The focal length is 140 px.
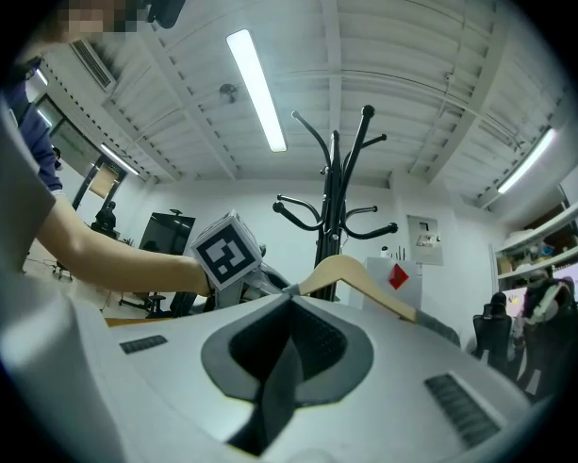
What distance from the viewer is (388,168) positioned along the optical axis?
166.8 cm

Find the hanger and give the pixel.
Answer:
[363, 277]

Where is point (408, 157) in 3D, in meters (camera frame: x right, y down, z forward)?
(1.576, -0.957, 1.391)

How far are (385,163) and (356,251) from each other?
4.206ft

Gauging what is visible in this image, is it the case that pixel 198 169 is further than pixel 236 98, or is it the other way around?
pixel 198 169

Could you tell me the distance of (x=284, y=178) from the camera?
2201 mm

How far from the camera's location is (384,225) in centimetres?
158.3

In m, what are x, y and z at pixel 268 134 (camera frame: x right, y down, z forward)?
(-0.203, -0.947, 1.205)

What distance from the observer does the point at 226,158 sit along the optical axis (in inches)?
80.54

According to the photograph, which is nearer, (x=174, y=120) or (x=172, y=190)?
(x=174, y=120)

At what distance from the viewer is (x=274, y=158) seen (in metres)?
2.02

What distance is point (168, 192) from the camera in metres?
2.78

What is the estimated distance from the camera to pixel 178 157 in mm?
2244

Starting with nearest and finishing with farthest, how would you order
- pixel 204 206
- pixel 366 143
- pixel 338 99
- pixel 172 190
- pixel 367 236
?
pixel 367 236 < pixel 366 143 < pixel 338 99 < pixel 204 206 < pixel 172 190

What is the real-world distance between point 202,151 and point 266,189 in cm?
139.6

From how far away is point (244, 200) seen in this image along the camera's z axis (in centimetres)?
217.2

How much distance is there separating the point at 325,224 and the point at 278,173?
2.23 metres

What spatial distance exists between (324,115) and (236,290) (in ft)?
5.82
